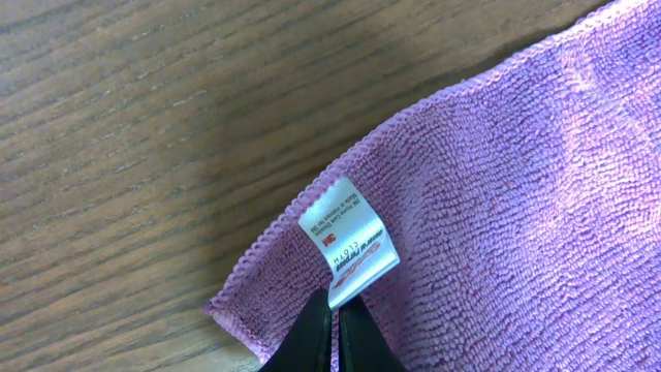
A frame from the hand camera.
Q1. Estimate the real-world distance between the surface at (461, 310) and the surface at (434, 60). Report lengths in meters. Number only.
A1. 0.073

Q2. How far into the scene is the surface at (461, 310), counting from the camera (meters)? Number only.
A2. 0.088

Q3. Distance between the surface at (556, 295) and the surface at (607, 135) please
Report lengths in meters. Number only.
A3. 0.047

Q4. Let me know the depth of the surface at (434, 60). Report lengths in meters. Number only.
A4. 0.102

